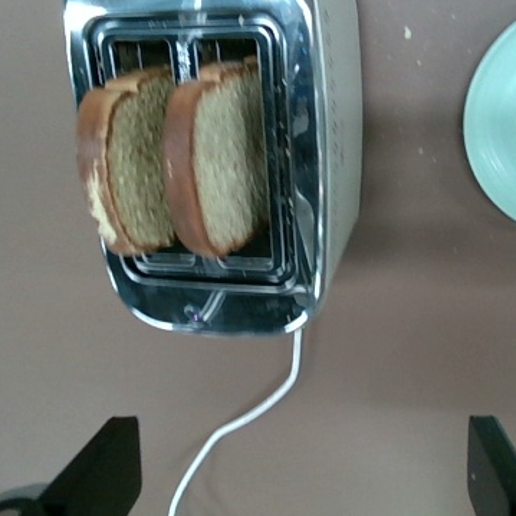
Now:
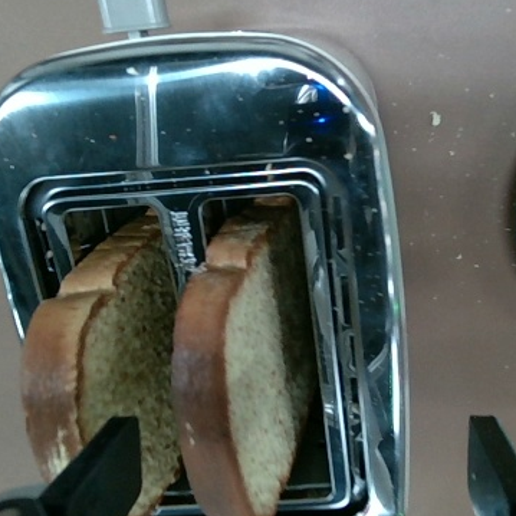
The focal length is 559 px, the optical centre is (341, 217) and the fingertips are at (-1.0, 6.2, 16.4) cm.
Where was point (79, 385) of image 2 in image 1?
[108, 136]
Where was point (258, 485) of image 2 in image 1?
[213, 224]
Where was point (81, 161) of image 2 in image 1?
[124, 5]
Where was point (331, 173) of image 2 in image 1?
[280, 25]
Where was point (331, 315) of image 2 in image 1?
[275, 127]
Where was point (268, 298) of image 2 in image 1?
[236, 112]
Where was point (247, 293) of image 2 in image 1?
[218, 97]
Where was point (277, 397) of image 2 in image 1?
[237, 182]
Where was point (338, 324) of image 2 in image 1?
[280, 135]
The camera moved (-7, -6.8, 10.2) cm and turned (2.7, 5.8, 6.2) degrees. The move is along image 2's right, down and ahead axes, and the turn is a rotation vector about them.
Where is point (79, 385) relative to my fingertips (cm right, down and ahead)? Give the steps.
Same point in image 1: (108, 136)
Lens distortion: small
Without the rotation = (108, 136) rotated by (-2.7, -5.8, -6.2) degrees = (33, 189)
Disparity in y = 189 - 385 = -196 px
Pixels from centre = 189 - 217 = -28 px
Depth = (focal length * move down - pixels from centre * move ahead) / disparity = (559 * (-6.8) - (-28) * 10.2) / (-196) = (-3801.2 - (-285.6)) / (-196) = -3515.6 / (-196) = 17.9 cm
Right of the camera = (x - centre x) * depth / focal length = (79 - 341) * 17.9 / 559 = -8.4 cm
Down from the camera = (y - centre y) * depth / focal length = (385 - 217) * 17.9 / 559 = 5.4 cm
From the fingertips = (right, down, depth) - fingertips = (-8.4, 5.4, 17.9) - (-1.0, 6.2, 16.4) = (-7.4, -0.8, 1.5) cm
Between the fingers? no
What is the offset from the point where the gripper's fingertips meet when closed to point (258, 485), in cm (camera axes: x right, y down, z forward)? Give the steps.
Same point in image 1: (213, 224)
Lens distortion: small
Without the rotation = (213, 224) rotated by (-2.7, -5.8, -6.2) degrees = (155, 268)
Disparity in y = 268 - 485 = -217 px
Pixels from centre = 268 - 217 = 51 px
Depth = (focal length * move down - pixels from centre * move ahead) / disparity = (559 * (-6.8) - 51 * 10.2) / (-217) = (-3801.2 - 520.2) / (-217) = -4321.4 / (-217) = 19.9 cm
Right of the camera = (x - centre x) * depth / focal length = (258 - 341) * 19.9 / 559 = -3.0 cm
Down from the camera = (y - centre y) * depth / focal length = (485 - 217) * 19.9 / 559 = 9.5 cm
From the fingertips = (right, down, depth) - fingertips = (-3.0, 9.5, 19.9) - (-1.0, 6.2, 16.4) = (-2.0, 3.3, 3.5) cm
Between the fingers? no
